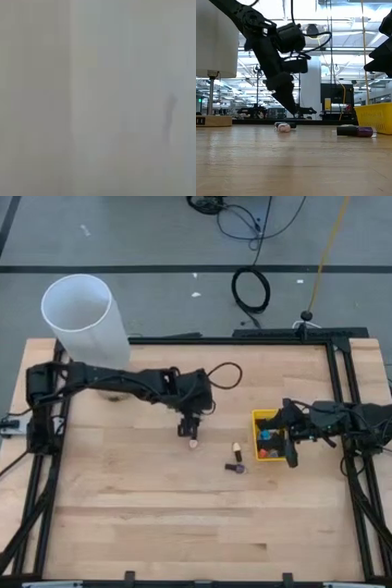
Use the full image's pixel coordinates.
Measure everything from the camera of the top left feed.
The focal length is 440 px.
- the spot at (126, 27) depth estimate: 16 cm
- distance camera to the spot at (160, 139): 15 cm
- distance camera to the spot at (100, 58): 16 cm
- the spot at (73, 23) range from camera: 16 cm
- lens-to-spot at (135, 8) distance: 16 cm
